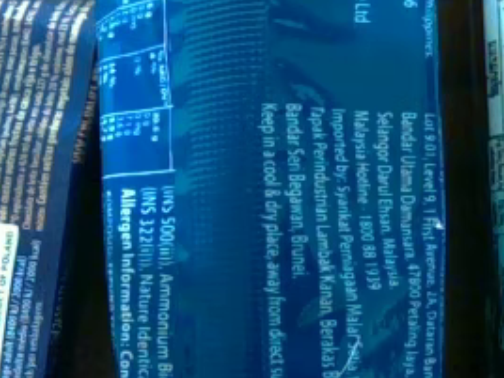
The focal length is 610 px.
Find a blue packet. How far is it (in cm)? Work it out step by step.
Location: (269, 61)
Edges: (108, 256), (444, 247)
Size in pixels = √((444 - 108)² + (256 - 247)²) = 336 px
Real size ≈ 4.4 cm
Depth = focal length × real size / size in pixels = 610 × 4.4 / 336 = 8.0 cm
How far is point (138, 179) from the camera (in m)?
0.079
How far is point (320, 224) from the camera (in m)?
0.074
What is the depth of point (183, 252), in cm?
7.6
